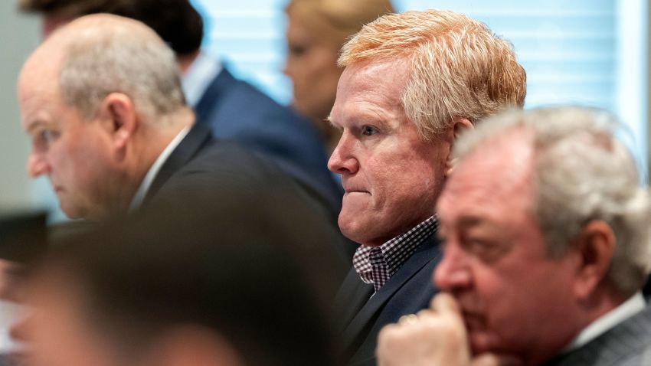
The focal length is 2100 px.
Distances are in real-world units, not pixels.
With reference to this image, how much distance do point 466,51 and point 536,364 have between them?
4.85 ft

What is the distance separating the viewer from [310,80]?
29.9ft

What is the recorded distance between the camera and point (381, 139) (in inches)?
188

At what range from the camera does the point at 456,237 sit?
331cm

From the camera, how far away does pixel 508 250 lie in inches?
124

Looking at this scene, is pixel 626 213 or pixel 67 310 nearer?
pixel 67 310

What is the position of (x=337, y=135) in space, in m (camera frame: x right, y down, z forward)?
(0.05, -0.22, 9.47)

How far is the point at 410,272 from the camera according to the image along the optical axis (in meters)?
4.66

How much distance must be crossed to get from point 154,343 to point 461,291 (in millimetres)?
1440

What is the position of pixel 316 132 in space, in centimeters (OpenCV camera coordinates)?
(-4, -20, 846)

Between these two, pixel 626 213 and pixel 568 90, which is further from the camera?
pixel 568 90

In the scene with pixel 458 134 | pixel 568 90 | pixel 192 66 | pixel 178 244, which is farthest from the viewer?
pixel 568 90

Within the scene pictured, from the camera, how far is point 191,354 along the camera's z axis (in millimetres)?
1910

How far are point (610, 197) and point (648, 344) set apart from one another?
231mm

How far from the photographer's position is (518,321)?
10.5 feet

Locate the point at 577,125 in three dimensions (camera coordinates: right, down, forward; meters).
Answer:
(0.40, -0.09, 3.29)

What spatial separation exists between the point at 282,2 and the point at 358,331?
7539 mm

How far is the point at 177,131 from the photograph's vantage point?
6.16 meters

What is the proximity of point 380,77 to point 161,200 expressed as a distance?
94.2 inches

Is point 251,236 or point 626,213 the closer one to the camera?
point 251,236

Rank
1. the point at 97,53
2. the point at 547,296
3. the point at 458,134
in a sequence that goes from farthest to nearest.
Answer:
the point at 97,53 > the point at 458,134 > the point at 547,296

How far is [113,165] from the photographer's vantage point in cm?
602

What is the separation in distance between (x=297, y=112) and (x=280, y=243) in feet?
22.0
